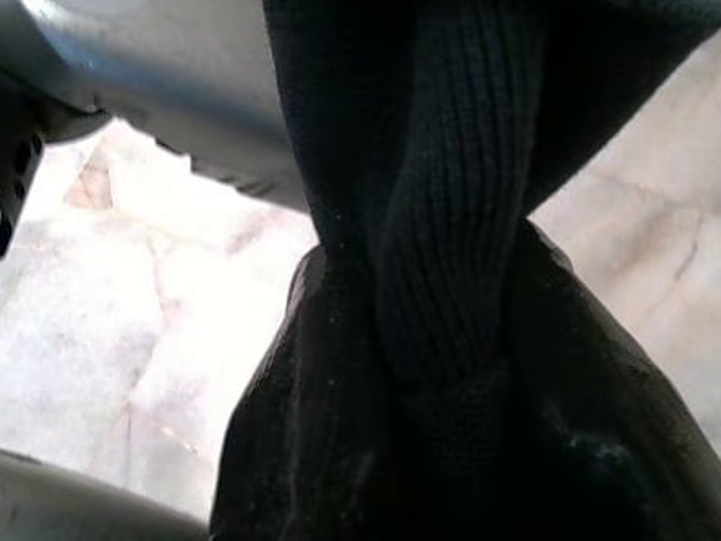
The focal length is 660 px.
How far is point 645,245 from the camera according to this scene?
2.563ft

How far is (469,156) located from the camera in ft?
0.19

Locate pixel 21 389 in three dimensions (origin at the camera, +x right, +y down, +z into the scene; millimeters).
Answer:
(-476, 168, 901)

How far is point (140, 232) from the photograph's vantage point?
94.9 cm

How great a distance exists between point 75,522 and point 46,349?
0.81 m

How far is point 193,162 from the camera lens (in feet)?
0.94

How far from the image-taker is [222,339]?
860mm

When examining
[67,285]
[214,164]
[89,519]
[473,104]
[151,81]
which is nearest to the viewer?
[473,104]

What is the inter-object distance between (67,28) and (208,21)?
0.164 feet

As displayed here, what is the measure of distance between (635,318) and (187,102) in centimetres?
64.6

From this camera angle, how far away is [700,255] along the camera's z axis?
0.76m

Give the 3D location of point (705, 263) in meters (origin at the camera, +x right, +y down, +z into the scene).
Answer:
(0.402, -0.008, 0.758)

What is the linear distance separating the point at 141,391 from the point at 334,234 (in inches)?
33.48

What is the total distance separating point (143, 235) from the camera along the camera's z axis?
3.102 feet

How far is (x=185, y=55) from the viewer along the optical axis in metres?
0.24

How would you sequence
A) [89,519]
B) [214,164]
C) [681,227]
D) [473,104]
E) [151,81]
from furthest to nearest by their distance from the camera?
1. [681,227]
2. [214,164]
3. [151,81]
4. [89,519]
5. [473,104]

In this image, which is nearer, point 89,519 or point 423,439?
point 423,439

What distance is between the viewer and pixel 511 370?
0.202 feet

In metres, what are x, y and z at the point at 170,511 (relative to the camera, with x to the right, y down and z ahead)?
(-0.068, 0.086, 0.229)

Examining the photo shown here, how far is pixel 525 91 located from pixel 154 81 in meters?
0.21

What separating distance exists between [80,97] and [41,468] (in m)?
0.13

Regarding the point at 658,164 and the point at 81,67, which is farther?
the point at 658,164

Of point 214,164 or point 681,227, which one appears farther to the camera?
point 681,227
